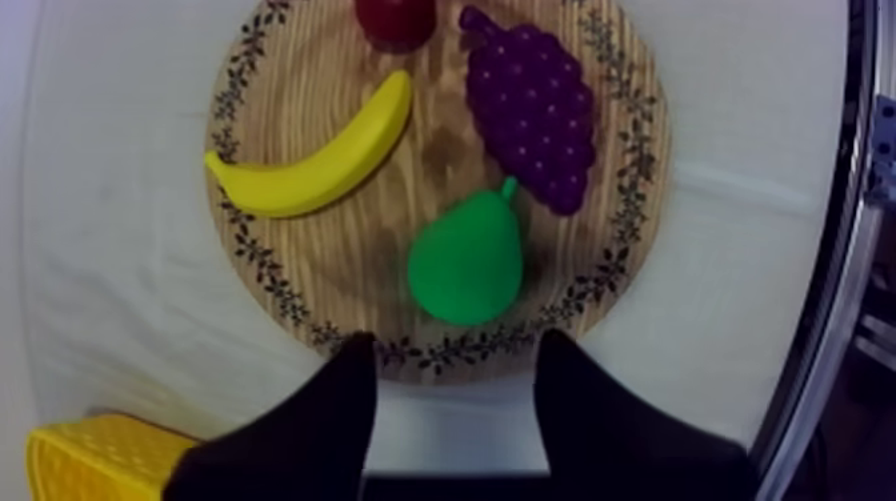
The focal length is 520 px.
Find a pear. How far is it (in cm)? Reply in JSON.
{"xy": [464, 263], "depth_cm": 30.4}
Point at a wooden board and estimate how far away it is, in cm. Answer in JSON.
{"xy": [319, 261], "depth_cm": 36.7}
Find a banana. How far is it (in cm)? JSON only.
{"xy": [284, 189], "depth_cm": 32.2}
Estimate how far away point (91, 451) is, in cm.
31.9
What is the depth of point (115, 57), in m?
0.365
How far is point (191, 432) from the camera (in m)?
0.421
